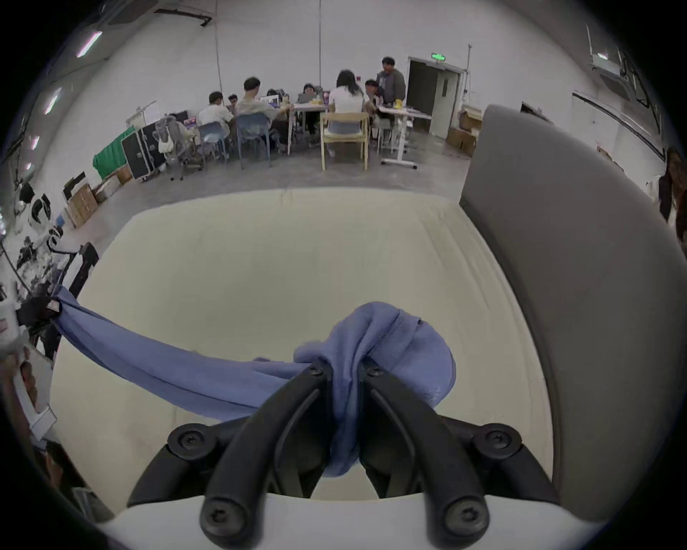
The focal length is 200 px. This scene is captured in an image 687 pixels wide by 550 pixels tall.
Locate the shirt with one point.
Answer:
[207, 376]

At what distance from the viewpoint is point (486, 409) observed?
0.979 feet

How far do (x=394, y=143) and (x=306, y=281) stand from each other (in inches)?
131.47

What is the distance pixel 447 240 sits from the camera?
63.6 cm

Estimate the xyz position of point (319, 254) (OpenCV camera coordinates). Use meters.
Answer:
(-0.068, -0.060, 0.579)

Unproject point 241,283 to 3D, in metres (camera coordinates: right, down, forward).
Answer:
(-0.276, 0.021, 0.507)

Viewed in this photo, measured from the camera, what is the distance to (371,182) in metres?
2.038

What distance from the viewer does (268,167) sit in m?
2.387

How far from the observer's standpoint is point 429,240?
63.2 cm

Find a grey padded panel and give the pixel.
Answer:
(557, 296)

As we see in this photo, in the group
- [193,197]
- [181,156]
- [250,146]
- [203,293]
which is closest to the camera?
[203,293]

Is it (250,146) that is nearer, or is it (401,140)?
(401,140)

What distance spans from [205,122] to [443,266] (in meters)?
3.373

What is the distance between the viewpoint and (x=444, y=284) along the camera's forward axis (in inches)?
20.28

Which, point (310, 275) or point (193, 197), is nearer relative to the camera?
point (310, 275)

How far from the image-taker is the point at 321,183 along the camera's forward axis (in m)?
1.993

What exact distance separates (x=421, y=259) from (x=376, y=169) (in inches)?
85.21

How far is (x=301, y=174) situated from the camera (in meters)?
2.178

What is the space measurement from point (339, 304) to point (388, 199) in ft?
1.783
